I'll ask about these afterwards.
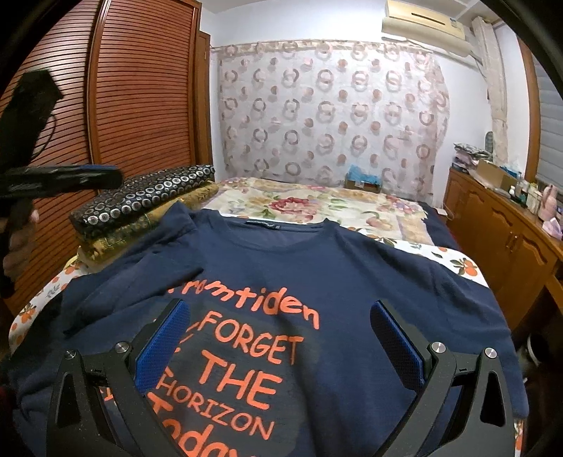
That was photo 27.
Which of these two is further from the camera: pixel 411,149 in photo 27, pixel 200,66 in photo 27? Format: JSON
{"answer": "pixel 411,149 in photo 27"}
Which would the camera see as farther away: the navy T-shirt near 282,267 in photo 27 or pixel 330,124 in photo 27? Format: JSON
{"answer": "pixel 330,124 in photo 27"}
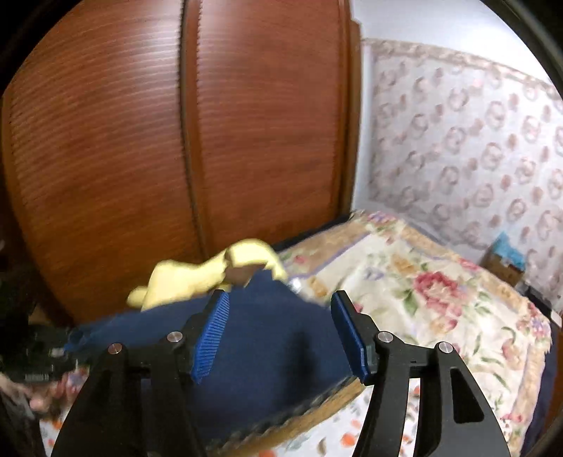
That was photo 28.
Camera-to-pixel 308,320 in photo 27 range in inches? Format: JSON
{"answer_in": 8.6}
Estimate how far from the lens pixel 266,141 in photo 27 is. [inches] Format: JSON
{"answer_in": 77.5}
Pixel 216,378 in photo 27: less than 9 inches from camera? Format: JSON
{"answer": true}
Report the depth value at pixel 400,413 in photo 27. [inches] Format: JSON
{"answer_in": 4.9}
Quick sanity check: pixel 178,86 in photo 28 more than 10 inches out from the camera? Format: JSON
{"answer": true}
